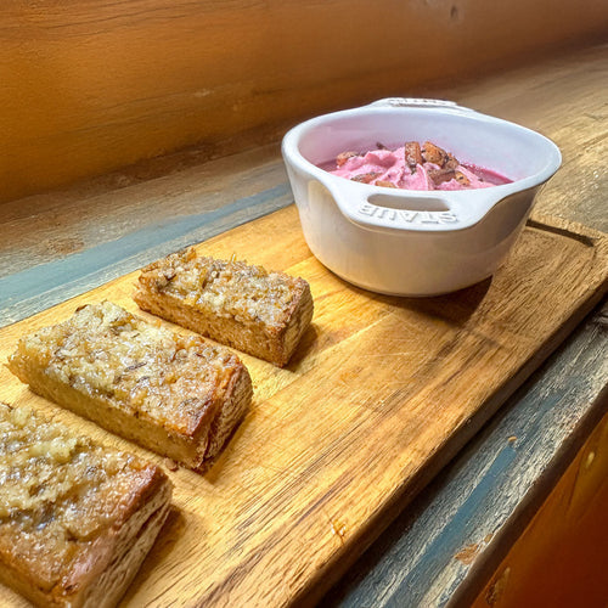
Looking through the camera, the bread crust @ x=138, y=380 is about 30.9 cm away.
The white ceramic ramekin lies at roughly 33.9 cm from the camera.
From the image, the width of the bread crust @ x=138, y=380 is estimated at 3.7 cm.
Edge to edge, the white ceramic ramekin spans 10.0 cm.
